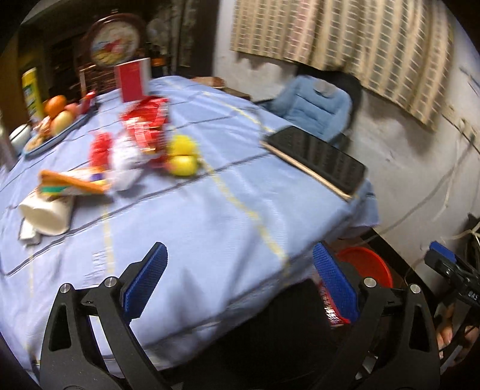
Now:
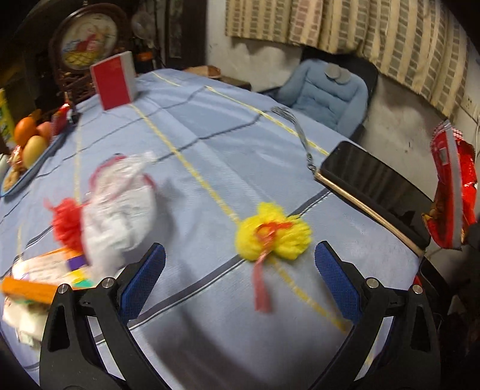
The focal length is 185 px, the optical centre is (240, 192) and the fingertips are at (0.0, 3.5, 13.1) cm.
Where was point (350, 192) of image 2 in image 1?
[284, 153]
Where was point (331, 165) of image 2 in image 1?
[276, 139]
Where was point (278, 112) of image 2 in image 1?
[250, 110]
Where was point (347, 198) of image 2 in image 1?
[282, 157]
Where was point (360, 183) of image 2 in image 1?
[299, 151]
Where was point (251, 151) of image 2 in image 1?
[223, 131]
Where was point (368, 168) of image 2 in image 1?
[308, 143]
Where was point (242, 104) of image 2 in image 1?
[226, 105]
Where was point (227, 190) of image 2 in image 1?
[201, 148]
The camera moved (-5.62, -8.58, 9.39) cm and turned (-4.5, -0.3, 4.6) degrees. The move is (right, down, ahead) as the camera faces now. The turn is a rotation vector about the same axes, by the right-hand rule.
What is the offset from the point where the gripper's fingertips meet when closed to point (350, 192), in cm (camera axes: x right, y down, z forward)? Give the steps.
Same point in image 1: (284, 153)
Lens distortion: too large to triangulate
Depth by eye ≈ 17.2 cm
Right of the camera ≈ 11.7 cm
Down from the camera ≈ 0.1 cm
From the fingertips = (right, down, depth) − fingertips = (11.7, 0.1, 17.2) − (0.0, 3.5, 13.1) = (11.7, -3.4, 4.1) cm
Would closing now pinch that exact spot? no
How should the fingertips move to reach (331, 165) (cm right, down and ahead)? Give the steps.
Same point in image 1: (276, 139)
Lens distortion: too large to triangulate
Depth by eye ≈ 18.8 cm
Right of the camera ≈ 10.2 cm
Down from the camera ≈ -3.0 cm
From the fingertips = (right, down, depth) − fingertips = (10.2, -3.0, 18.8) − (0.0, 3.5, 13.1) = (10.2, -6.5, 5.7) cm
Would closing now pinch that exact spot? no
